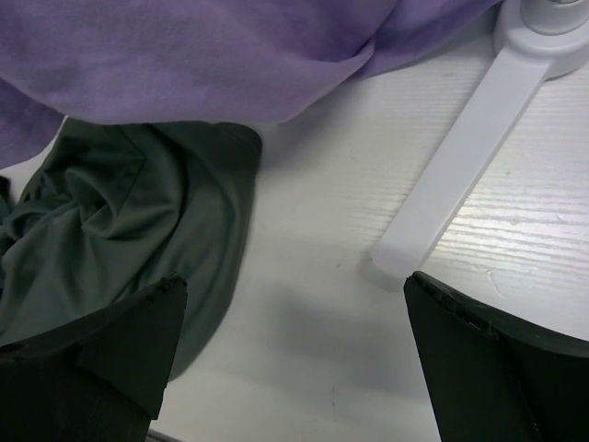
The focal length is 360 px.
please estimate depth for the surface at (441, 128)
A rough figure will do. In this image, the depth of the surface at (441, 128) is roughly 24cm.
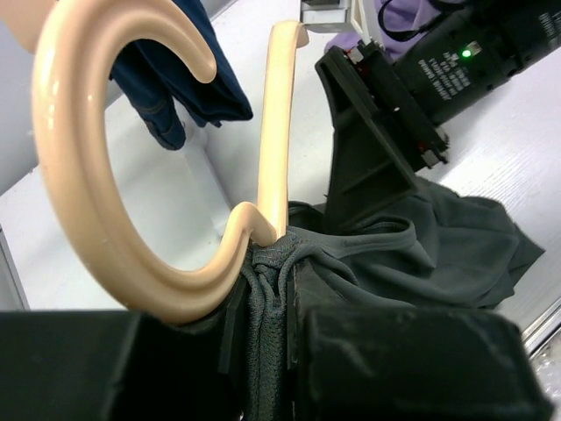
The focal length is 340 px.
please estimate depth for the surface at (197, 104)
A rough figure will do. In this image, the depth of the surface at (197, 104) is roughly 32cm.
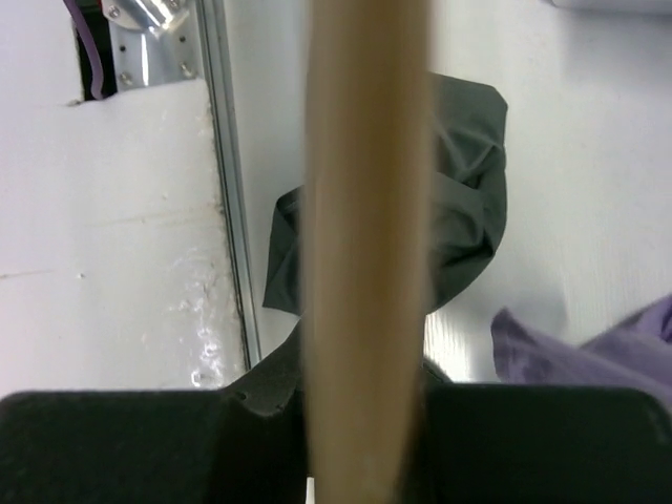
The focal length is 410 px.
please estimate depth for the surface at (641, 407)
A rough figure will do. In this image, the depth of the surface at (641, 407) is roughly 3cm.
